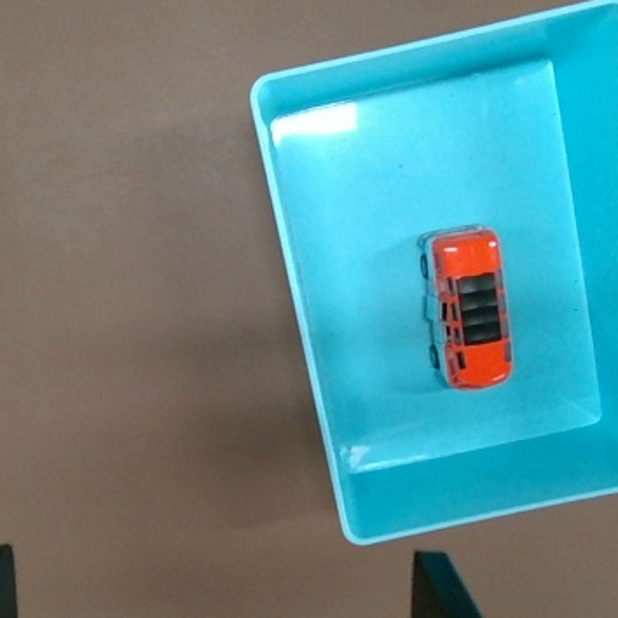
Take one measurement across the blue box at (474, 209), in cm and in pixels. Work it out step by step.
Physical size ≈ 32.0 cm
Edges: (438, 39), (537, 507)
Size in the image = sqrt((537 - 438)^2 + (507 - 39)^2) = 478 px
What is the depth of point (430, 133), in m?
0.522
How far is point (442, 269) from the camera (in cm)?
48.7
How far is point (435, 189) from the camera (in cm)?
52.9
